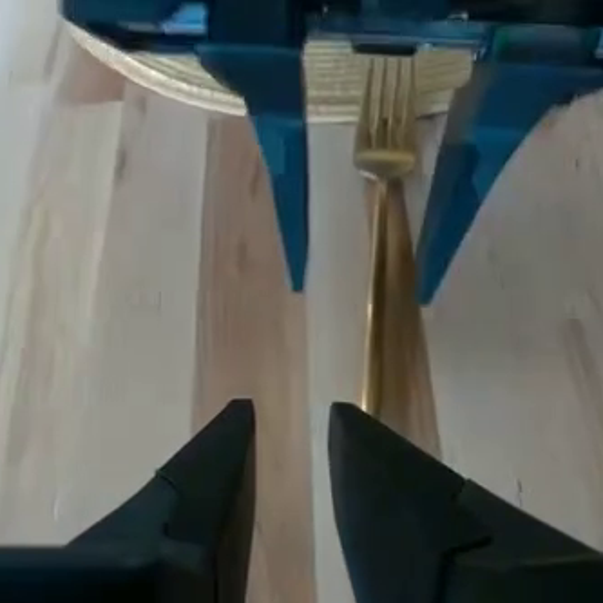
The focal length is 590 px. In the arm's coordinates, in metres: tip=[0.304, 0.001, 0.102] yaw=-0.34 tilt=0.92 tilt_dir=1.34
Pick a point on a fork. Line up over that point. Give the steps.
Fork: at (382, 143)
Where the gripper would land: (320, 551)
Offset right in the picture ≈ 0.039 m
Offset up in the picture ≈ 0.173 m
Picture right, in the arm's axes = (cos(yaw), sin(yaw)) = (cos(-0.34), sin(-0.34)) = (0.943, -0.333)
Picture up, in the arm's axes = (-sin(yaw), cos(yaw)) = (0.333, 0.943)
Move = offset right × picture right + offset up × picture up = 0.039 × (0.943, -0.333) + 0.173 × (0.333, 0.943) = (0.094, 0.150) m
Goal = tip + move = (0.304, 0.001) + (0.094, 0.150) = (0.398, 0.151) m
Length of the move = √(0.094² + 0.150²) = 0.177 m
Lined up already (within 0.02 m)? 0.177 ≥ 0.02, so no
